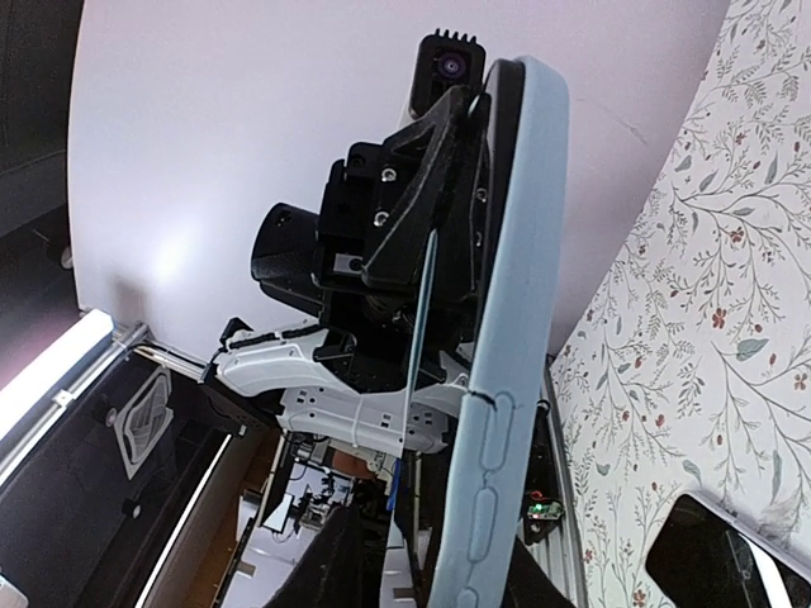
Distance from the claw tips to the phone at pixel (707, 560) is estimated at 25.0cm.
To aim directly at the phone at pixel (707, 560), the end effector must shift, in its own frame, down.
